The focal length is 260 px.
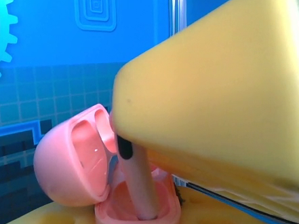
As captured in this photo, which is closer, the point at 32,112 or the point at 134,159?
the point at 134,159

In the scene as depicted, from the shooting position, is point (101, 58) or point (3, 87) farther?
point (101, 58)

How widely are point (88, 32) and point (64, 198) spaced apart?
0.573 meters

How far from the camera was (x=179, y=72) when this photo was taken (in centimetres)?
4.6

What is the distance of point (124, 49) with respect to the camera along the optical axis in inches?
26.34

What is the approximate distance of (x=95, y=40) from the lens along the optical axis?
23.77 inches

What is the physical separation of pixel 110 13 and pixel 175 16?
22.4 centimetres

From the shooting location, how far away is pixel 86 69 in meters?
0.594

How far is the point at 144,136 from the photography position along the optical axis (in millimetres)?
48

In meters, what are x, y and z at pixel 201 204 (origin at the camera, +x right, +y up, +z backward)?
(0.014, -0.025, -0.074)

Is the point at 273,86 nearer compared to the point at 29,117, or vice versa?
the point at 273,86

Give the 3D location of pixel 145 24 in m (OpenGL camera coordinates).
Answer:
(-0.012, 0.239, -0.713)

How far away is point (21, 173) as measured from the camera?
0.509 meters

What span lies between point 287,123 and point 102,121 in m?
0.070

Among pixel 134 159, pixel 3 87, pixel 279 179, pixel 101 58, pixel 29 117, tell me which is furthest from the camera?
pixel 101 58

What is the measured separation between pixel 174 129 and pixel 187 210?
0.116 feet

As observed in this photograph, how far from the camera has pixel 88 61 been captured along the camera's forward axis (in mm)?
594

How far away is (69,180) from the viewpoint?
0.195 ft

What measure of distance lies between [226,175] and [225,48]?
0.065 ft

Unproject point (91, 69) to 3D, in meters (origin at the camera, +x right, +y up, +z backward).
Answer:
(-0.134, 0.100, -0.605)

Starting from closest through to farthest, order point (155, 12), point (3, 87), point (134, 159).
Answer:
point (134, 159), point (3, 87), point (155, 12)

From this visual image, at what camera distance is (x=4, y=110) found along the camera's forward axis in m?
0.472

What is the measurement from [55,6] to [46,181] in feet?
1.776
